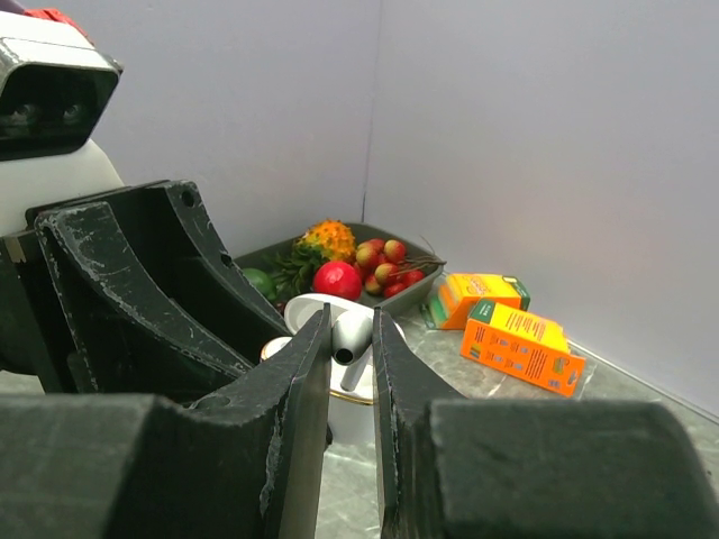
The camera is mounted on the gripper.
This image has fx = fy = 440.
Q1. So is the point at (202, 338) further from the camera than 7cm, would you say? Reply YES or NO.
A1. YES

Q2. So how far away from us is the point at (298, 431) in this picture (centimetres)? Roughly is fine.
A2. 7cm

Q3. Quick one: the point at (528, 201) or the point at (417, 195), which is farther out from the camera?
A3. the point at (417, 195)

Q4. Out of the point at (357, 413) and the point at (226, 149), which is closer in?
A4. the point at (357, 413)

Q5. How much distance separates the camera from the point at (618, 26) (centimetres)? Roughly is fine.
A5. 58cm

Q6. Estimate the distance that separates the point at (528, 201) and the point at (202, 338). [centimetres] Roughly is fine.
A6. 68cm

